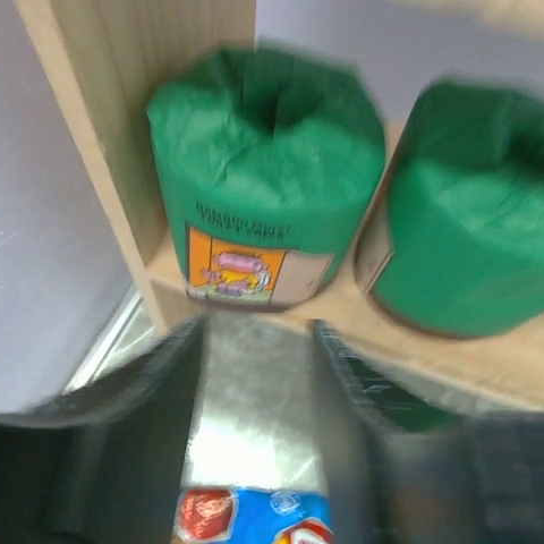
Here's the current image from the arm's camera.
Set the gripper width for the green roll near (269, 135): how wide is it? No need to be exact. 10 cm
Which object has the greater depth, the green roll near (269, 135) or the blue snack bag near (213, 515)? the blue snack bag
